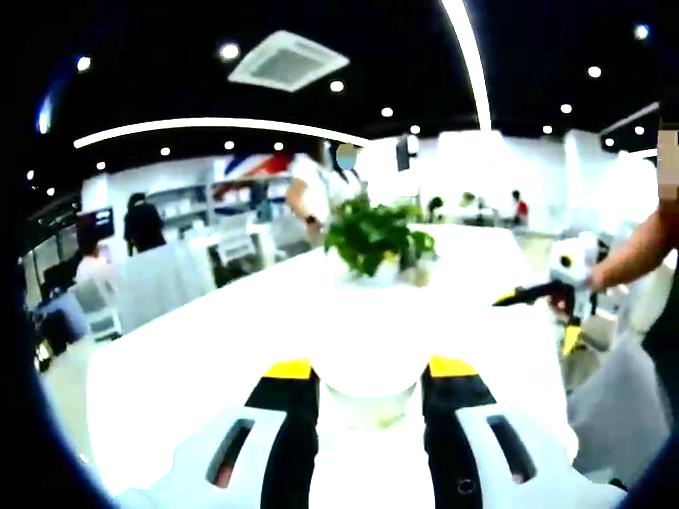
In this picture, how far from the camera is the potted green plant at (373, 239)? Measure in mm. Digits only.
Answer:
652
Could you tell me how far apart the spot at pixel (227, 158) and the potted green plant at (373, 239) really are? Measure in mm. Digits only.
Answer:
5364
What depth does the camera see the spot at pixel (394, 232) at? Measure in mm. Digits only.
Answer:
693
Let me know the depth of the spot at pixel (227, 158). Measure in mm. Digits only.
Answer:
4252
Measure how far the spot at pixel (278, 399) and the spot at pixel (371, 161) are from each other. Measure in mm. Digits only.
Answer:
6390
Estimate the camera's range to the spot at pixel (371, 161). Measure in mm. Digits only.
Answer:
5819
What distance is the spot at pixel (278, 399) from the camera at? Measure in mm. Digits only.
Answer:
71
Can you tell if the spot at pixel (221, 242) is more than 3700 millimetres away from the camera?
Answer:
Nope
